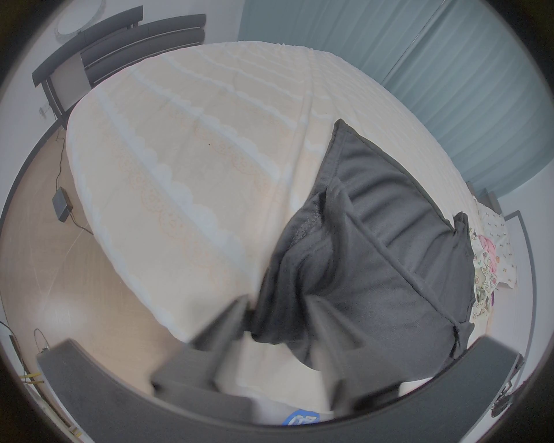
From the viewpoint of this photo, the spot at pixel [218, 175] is 4.7 in away.
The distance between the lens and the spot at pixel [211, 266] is 3.8 in.
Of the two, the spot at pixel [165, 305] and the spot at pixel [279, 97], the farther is the spot at pixel [279, 97].
